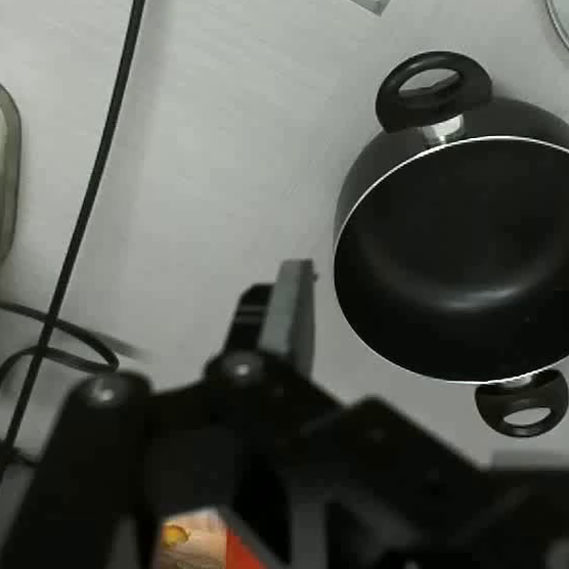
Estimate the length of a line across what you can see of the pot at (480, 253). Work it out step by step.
Actual size: about 25.3 cm
Edges: (398, 364), (557, 118)
Size in pixels = sqrt((557 - 398)^2 + (364 - 118)^2) = 293 px
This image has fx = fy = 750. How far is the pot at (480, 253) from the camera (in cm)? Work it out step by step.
Depth = focal length * actual size / size in pixels = 750 * 25.3 / 293 = 64.8 cm
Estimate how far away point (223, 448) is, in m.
0.115
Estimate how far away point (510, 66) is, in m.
0.629
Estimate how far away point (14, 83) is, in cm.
62.9
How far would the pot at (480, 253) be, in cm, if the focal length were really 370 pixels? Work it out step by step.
Depth = focal length * actual size / size in pixels = 370 * 25.3 / 293 = 31.9 cm
